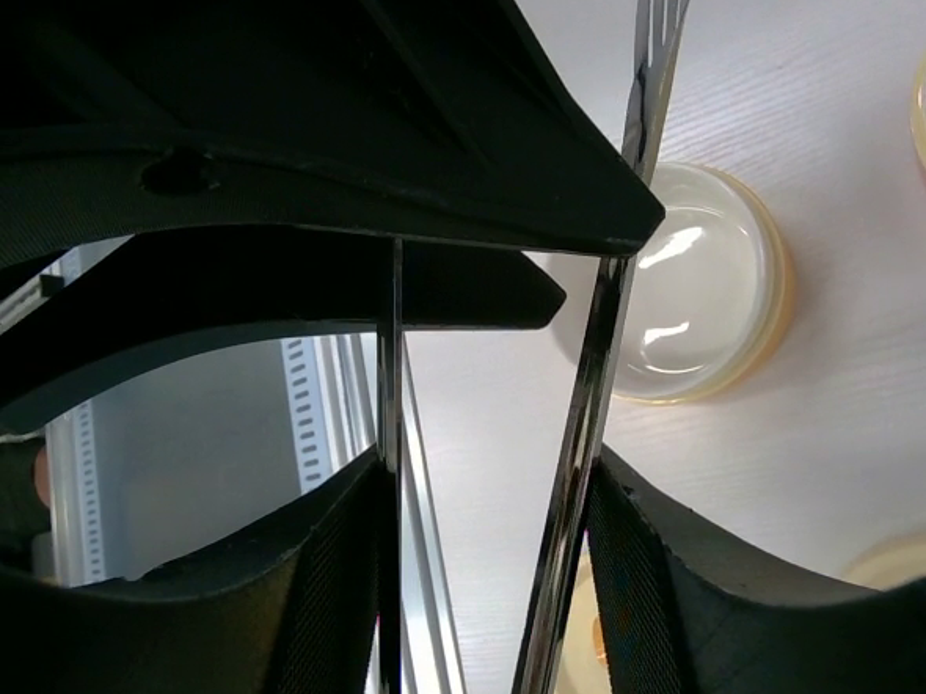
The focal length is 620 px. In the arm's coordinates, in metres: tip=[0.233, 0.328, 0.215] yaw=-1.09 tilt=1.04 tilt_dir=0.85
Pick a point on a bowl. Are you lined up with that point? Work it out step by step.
Bowl: at (699, 284)
Spot straight below the gripper: (697, 428)
Offset right in the picture ≈ 0.005 m
Offset up in the picture ≈ 0.073 m
Picture right, in the arm's axes = (cos(yaw), sin(yaw)) = (cos(-1.09), sin(-1.09)) = (0.462, -0.887)
Picture up, in the arm's axes = (-sin(yaw), cos(yaw)) = (0.887, 0.462)
Move = offset right * picture right + offset up * picture up = 0.005 * (0.462, -0.887) + 0.073 * (0.887, 0.462) = (0.067, 0.029) m
Target = tip + move = (0.233, 0.328) + (0.067, 0.029) = (0.300, 0.357) m
Length of the move = sqrt(0.067^2 + 0.029^2) = 0.073 m
Lined up (within 0.02 m)? 0.073 >= 0.02, so no
